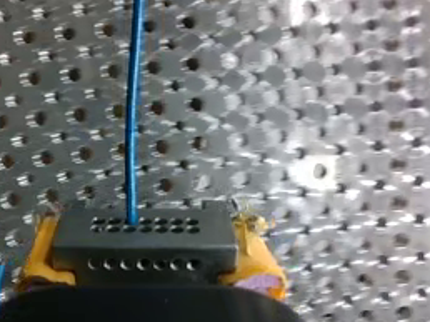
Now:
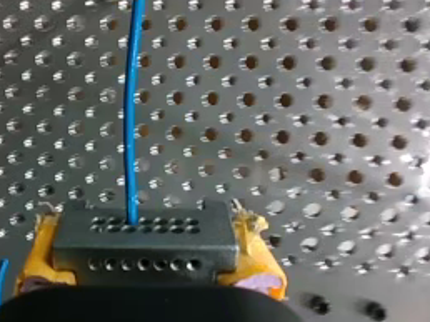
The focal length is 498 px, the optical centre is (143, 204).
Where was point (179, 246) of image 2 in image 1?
moved
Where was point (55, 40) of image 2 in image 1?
out of view
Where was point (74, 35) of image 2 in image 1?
out of view
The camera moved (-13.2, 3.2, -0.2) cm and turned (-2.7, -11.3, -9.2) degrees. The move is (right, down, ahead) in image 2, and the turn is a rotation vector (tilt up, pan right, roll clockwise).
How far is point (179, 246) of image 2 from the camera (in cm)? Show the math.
Same point in image 1: it moved, so can't triangulate
Depth ≈ 11.5 cm
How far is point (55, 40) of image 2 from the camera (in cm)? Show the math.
Same point in image 1: out of view, so can't triangulate
Depth ≈ 29.6 cm
